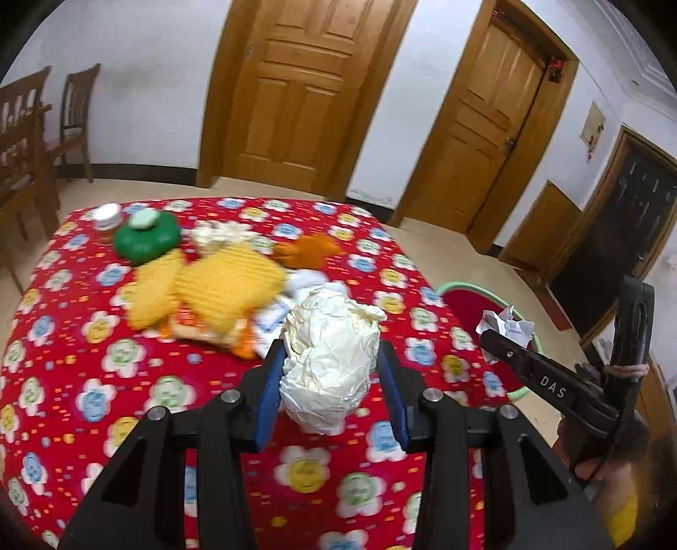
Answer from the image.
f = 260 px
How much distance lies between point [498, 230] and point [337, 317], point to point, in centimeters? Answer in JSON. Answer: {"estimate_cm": 221.9}
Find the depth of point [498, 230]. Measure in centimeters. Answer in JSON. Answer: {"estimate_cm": 182.7}
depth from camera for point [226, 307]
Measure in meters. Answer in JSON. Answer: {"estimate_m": 0.177}
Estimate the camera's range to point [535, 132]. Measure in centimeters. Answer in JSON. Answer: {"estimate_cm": 132.5}
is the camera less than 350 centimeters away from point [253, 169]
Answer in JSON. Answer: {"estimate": true}
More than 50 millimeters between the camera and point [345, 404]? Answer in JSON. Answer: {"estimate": true}
